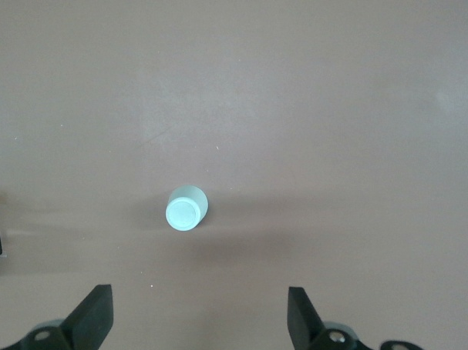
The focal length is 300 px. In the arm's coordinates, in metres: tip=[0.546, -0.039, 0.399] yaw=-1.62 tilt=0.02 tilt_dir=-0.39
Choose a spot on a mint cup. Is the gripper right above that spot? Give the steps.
Mint cup: at (186, 210)
Going straight down, the gripper lands at: (213, 197)
Offset right in the picture ≈ -0.043 m
Offset up in the picture ≈ -0.010 m
Picture right, in the arm's axes = (cos(yaw), sin(yaw)) = (cos(-1.62), sin(-1.62)) = (-0.049, -0.999)
Picture up, in the arm's axes = (-sin(yaw), cos(yaw)) = (0.999, -0.049)
Move = offset right × picture right + offset up × picture up = -0.043 × (-0.049, -0.999) + (-0.010) × (0.999, -0.049) = (-0.008, 0.043) m
New position = tip + move = (0.546, -0.039) + (-0.008, 0.043) = (0.538, 0.004) m
Distance to move = √((-0.008)² + 0.043²) = 0.044 m
Lined up (within 0.02 m)? 0.044 ≥ 0.02, so no
